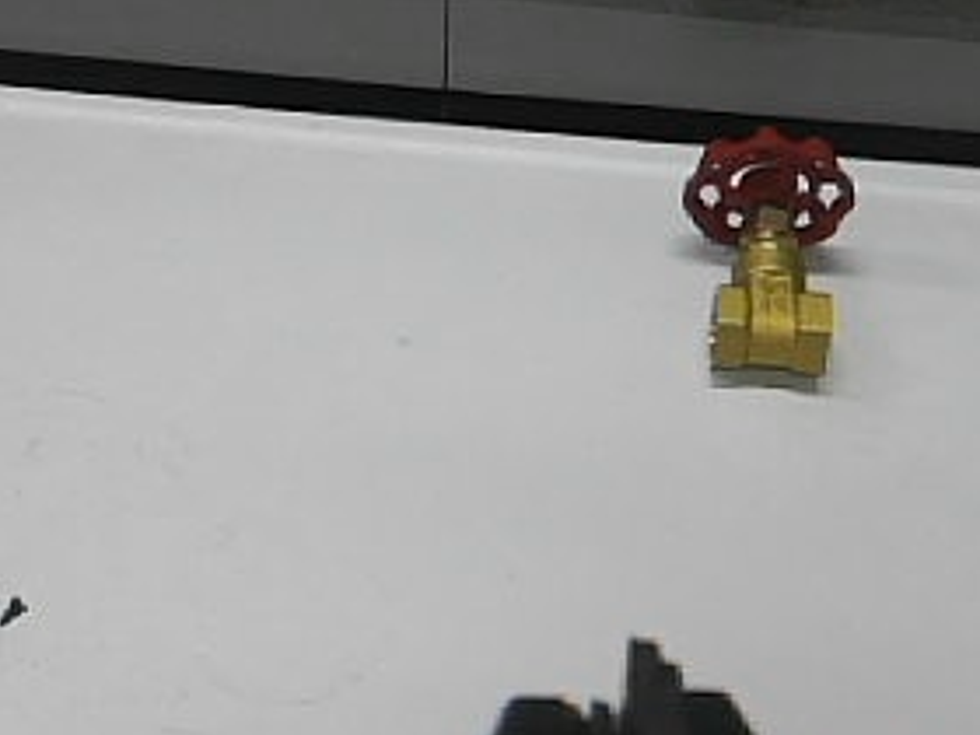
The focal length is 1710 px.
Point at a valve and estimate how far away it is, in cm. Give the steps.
Pixel: (768, 194)
Edges: (755, 365), (773, 131)
Apparent size = √((773 − 755)² + (365 − 131)²) = 235 px
True size ≈ 7.3 cm
Distance = focal length × true size ÷ apparent size = 1710 × 7.3 ÷ 235 = 53.1 cm
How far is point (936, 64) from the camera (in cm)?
57.3
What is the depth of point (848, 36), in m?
0.566
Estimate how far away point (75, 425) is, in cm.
46.8
